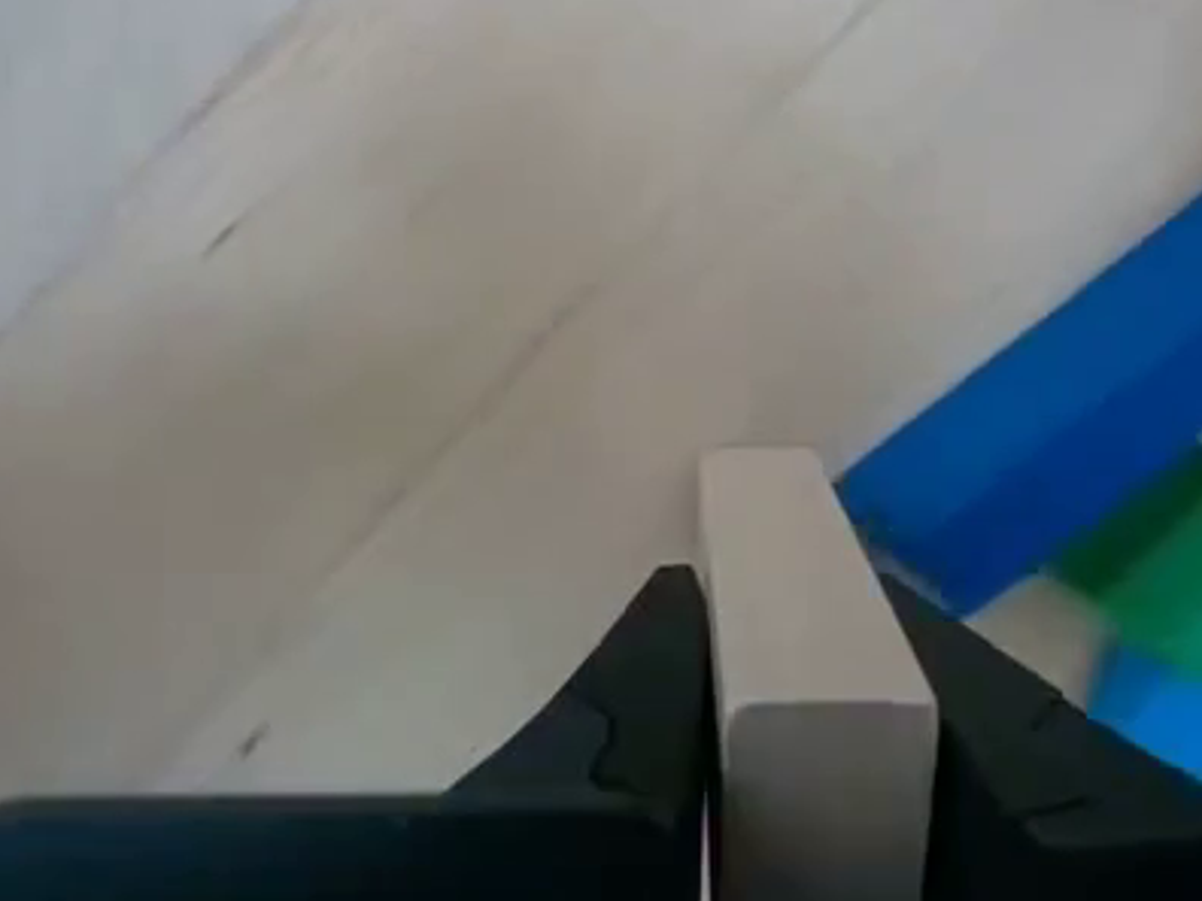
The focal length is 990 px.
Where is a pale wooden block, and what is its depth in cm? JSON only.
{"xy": [808, 638], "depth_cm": 7.7}
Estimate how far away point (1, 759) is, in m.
0.13
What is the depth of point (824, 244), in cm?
13.0
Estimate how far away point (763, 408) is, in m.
0.13
